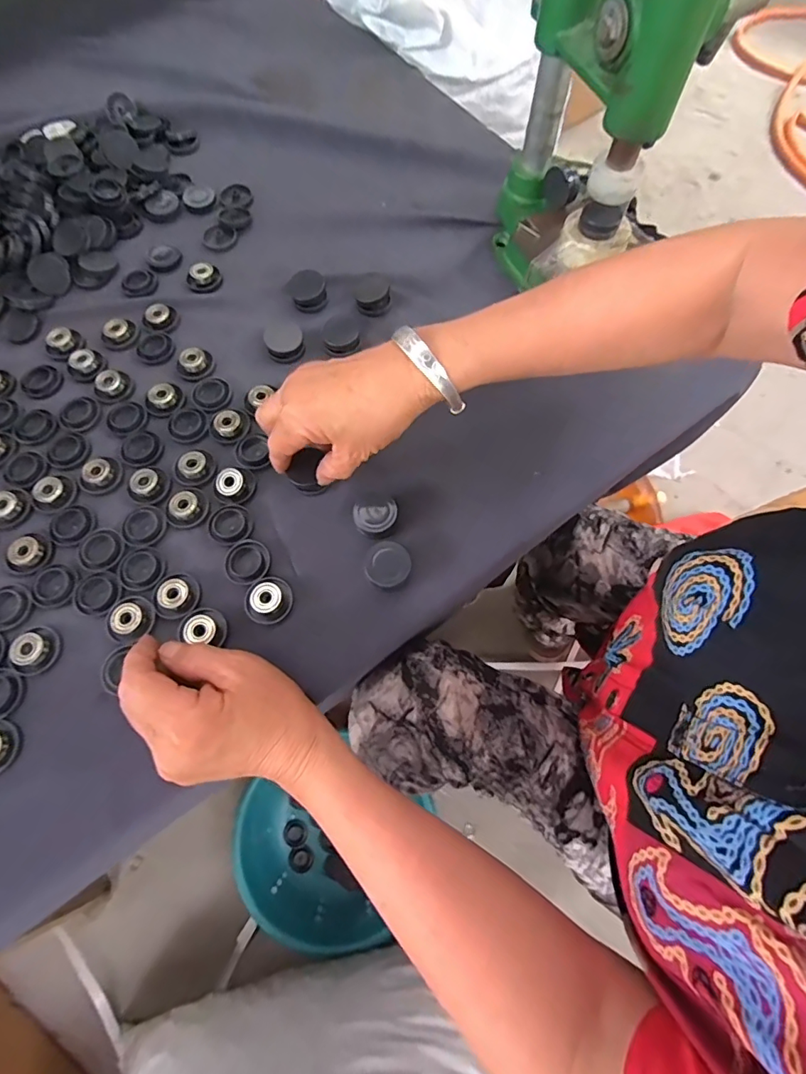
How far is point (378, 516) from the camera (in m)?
0.363
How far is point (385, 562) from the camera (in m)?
0.348
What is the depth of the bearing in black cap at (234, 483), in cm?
38.4
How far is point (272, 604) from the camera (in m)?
0.343
